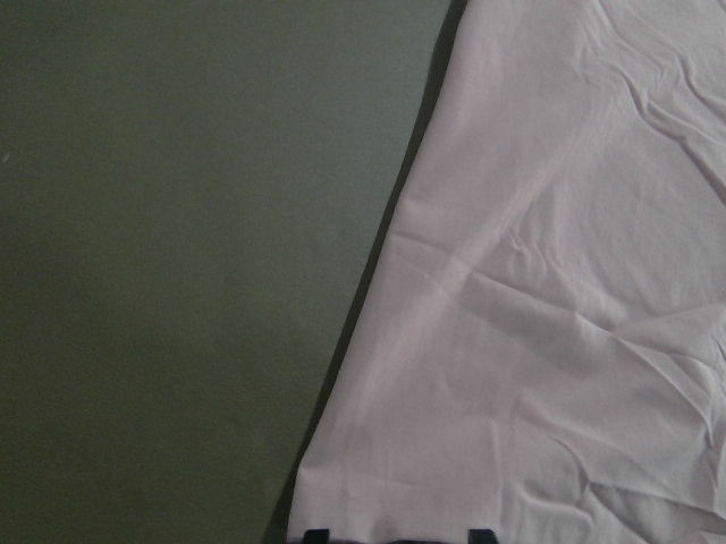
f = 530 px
the surface at <276, 26> z distance from camera	20.2 cm.
distance from the surface at <109, 81> to the surface at <276, 26>	6.5 cm.
nearer the camera, the surface at <295, 52> or the surface at <610, 280>	The surface at <295, 52>.
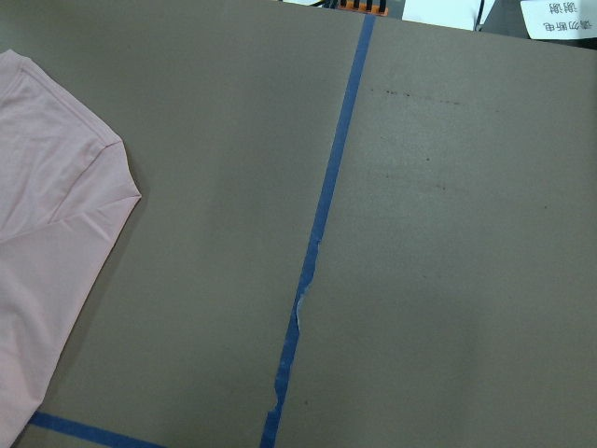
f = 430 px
the surface at <101, 288> z distance from camera	34.7 cm.
distance from the surface at <101, 288> to the surface at <6, 123>	18.6 cm.
nearer the camera, the surface at <132, 428> or the surface at <6, 123>	The surface at <132, 428>.
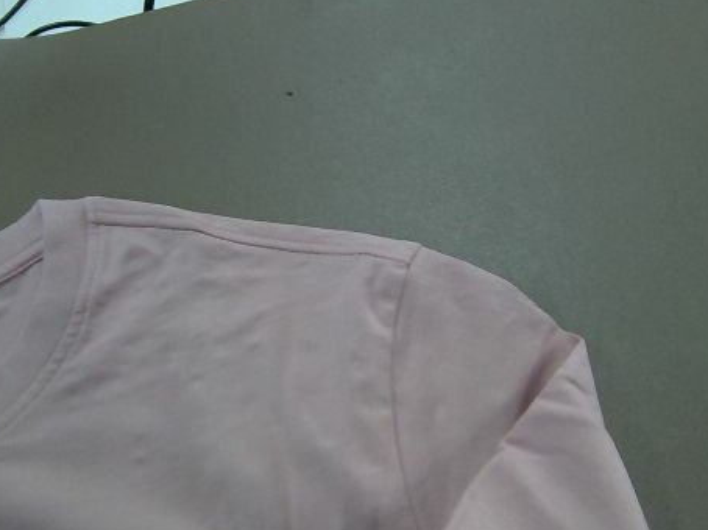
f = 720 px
the surface at <158, 374> z distance from camera	25.4 cm.
distance from the surface at <33, 445> to the surface at <498, 16>	26.6 cm.
nearer the camera, the surface at <342, 396> or the surface at <317, 44>	The surface at <342, 396>.
